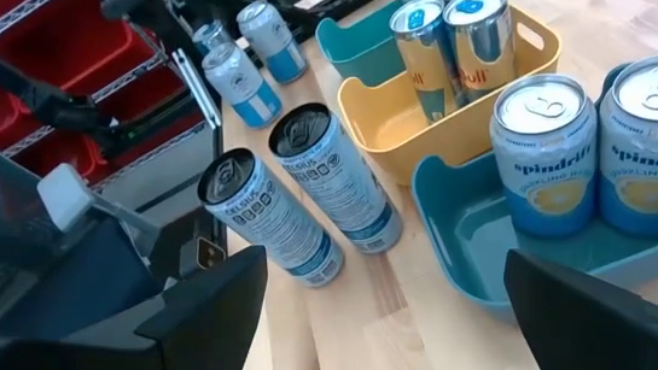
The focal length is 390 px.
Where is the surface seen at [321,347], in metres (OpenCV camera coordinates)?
(-0.006, 0.148, 0.352)

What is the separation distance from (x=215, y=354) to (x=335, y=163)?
22.3 centimetres

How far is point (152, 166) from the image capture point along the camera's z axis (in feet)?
7.409

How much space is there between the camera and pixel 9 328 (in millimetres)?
1177

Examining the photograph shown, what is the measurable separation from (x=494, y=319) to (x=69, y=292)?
1.237 m

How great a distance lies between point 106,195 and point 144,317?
8.373 ft

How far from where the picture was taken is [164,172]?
7.591 ft

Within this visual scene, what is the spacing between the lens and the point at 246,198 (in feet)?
0.961

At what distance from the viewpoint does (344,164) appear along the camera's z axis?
11.78 inches

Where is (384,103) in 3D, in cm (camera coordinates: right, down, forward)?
(6.8, -9.9, 47.1)

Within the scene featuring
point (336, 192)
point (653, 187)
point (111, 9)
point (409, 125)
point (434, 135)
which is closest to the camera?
point (653, 187)

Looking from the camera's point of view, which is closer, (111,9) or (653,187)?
(653,187)

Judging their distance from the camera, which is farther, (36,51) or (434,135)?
(36,51)

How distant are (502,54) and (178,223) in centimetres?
203.8

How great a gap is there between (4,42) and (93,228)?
849mm

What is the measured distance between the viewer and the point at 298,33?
0.733 meters

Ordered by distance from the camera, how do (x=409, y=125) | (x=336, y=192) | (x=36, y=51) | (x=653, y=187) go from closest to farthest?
1. (x=653, y=187)
2. (x=336, y=192)
3. (x=409, y=125)
4. (x=36, y=51)

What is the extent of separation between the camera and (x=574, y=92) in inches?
9.41

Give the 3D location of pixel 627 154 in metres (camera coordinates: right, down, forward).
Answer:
(0.179, -0.018, 0.224)

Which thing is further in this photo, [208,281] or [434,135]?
[434,135]

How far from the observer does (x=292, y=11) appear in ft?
2.331

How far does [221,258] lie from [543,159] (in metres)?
0.360

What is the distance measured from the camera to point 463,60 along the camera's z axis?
1.125 ft
